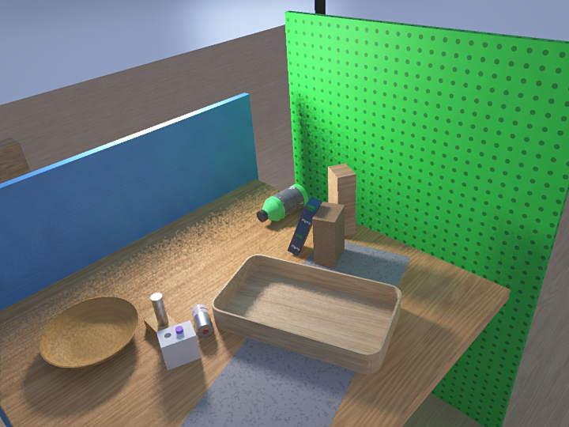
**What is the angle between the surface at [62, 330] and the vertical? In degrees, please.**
51

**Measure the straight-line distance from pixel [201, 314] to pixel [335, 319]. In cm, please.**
26.1

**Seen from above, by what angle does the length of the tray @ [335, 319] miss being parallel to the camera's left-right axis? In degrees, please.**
25

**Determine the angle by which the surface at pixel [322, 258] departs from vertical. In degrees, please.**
0

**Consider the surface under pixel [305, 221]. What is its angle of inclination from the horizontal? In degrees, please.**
90

